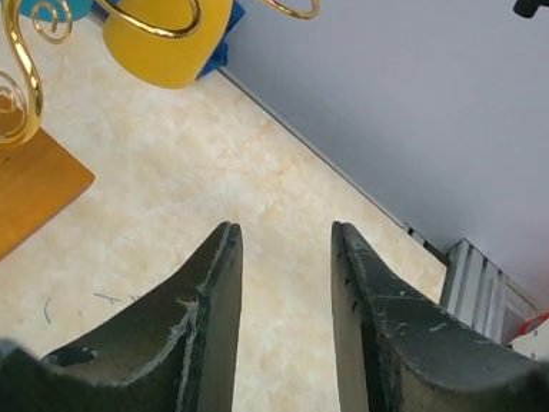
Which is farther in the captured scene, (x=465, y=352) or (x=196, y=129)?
(x=196, y=129)

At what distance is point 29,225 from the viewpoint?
53.2 centimetres

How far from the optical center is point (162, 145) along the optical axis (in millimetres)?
694

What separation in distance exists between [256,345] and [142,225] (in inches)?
6.44

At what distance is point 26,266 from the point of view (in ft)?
1.738

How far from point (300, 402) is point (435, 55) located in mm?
464

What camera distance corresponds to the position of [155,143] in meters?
0.688

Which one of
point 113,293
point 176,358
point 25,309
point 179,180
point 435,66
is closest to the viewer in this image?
point 176,358

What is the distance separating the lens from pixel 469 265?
2.952 feet

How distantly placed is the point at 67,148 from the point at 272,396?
0.315 m

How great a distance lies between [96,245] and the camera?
0.579 meters

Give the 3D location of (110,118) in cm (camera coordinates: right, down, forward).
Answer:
(-17.9, -9.7, 67.3)

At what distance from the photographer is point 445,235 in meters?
0.938

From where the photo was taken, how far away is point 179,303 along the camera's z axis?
94 millimetres

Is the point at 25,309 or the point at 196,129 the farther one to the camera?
the point at 196,129

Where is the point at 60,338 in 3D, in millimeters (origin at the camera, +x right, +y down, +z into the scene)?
(-174, 107, 512)

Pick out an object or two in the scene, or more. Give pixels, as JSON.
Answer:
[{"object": "yellow wine glass", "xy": [157, 60]}]

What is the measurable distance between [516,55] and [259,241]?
1.292 ft
